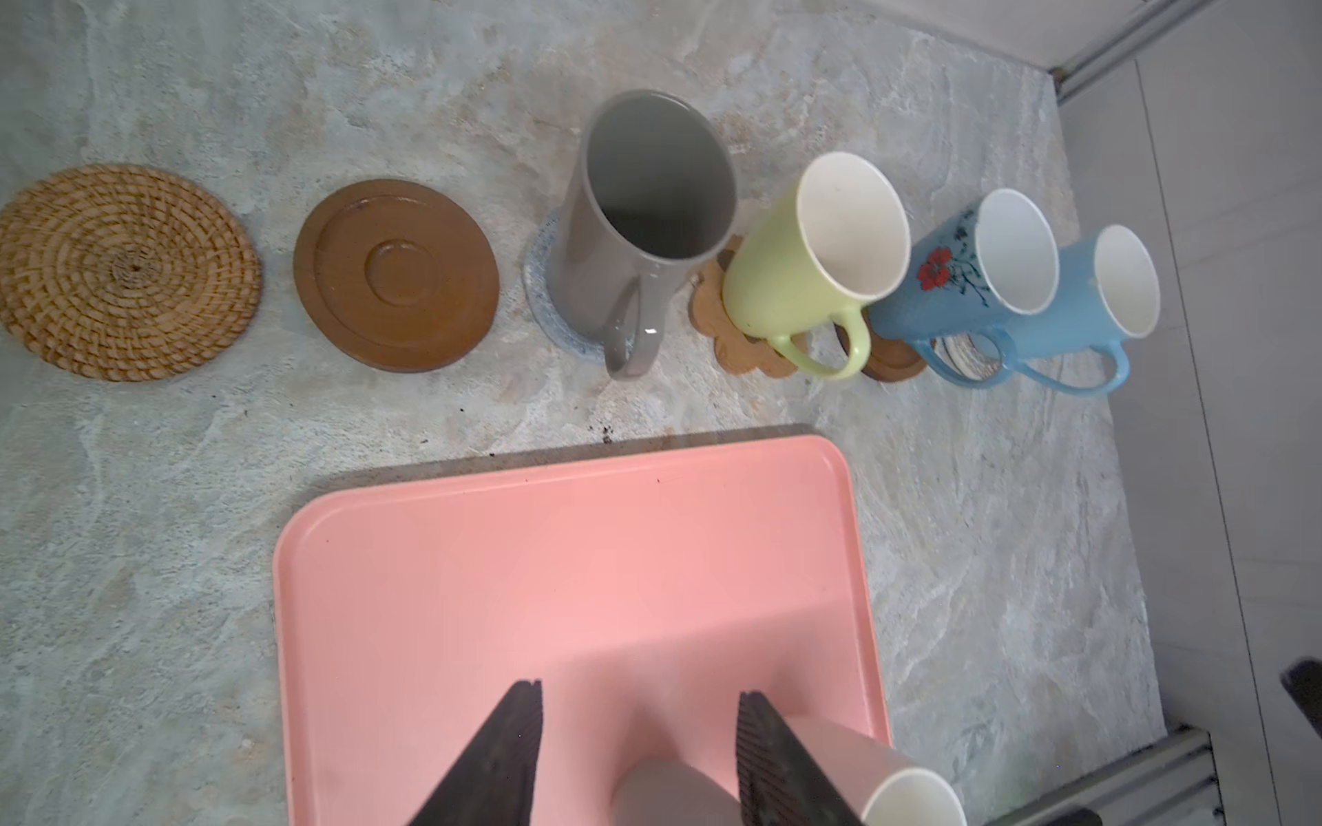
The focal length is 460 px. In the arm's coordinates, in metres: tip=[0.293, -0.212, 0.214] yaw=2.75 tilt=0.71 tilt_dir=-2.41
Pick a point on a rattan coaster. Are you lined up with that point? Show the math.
Rattan coaster: pixel (131, 268)
Spot straight below the gripper: (518, 582)
Offset right in the picture ≈ -0.201 m
Offset up in the picture ≈ 0.160 m
Picture right, in the arm's axes = (cos(yaw), sin(yaw)) = (cos(2.75), sin(2.75)) = (-0.924, 0.382)
Picture up, in the arm's axes = (-sin(yaw), cos(yaw)) = (-0.382, -0.924)
Move = offset right × picture right + offset up × picture up = -0.201 × (-0.924, 0.382) + 0.160 × (-0.382, -0.924) = (0.125, -0.225) m
Target = tip + move = (0.293, -0.212) + (0.125, -0.225) = (0.418, -0.437) m
Length of the move = √(0.125² + (-0.225)²) = 0.257 m
Lined up (within 0.02 m)? 0.257 ≥ 0.02, so no
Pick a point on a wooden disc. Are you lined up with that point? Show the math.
Wooden disc: pixel (396, 277)
Spot straight below the gripper: (518, 582)
Offset right in the picture ≈ -0.079 m
Offset up in the picture ≈ 0.174 m
Picture right, in the arm's axes = (cos(yaw), sin(yaw)) = (cos(2.75), sin(2.75)) = (-0.924, 0.382)
Picture up, in the arm's axes = (-sin(yaw), cos(yaw)) = (-0.382, -0.924)
Move = offset right × picture right + offset up × picture up = -0.079 × (-0.924, 0.382) + 0.174 × (-0.382, -0.924) = (0.007, -0.191) m
Target = tip + move = (0.293, -0.212) + (0.007, -0.191) = (0.300, -0.403) m
Length of the move = √(0.007² + (-0.191)²) = 0.191 m
Lined up (within 0.02 m)? 0.191 ≥ 0.02, so no
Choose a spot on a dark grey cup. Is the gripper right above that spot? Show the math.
Dark grey cup: pixel (663, 170)
Spot straight below the gripper: (518, 582)
Offset right in the picture ≈ 0.058 m
Offset up in the picture ≈ 0.210 m
Picture right, in the arm's axes = (cos(yaw), sin(yaw)) = (cos(2.75), sin(2.75)) = (-0.924, 0.382)
Picture up, in the arm's axes = (-sin(yaw), cos(yaw)) = (-0.382, -0.924)
Move = offset right × picture right + offset up × picture up = 0.058 × (-0.924, 0.382) + 0.210 × (-0.382, -0.924) = (-0.134, -0.172) m
Target = tip + move = (0.293, -0.212) + (-0.134, -0.172) = (0.159, -0.384) m
Length of the move = √((-0.134)² + (-0.172)²) = 0.218 m
Lined up (within 0.02 m)? 0.218 ≥ 0.02, so no
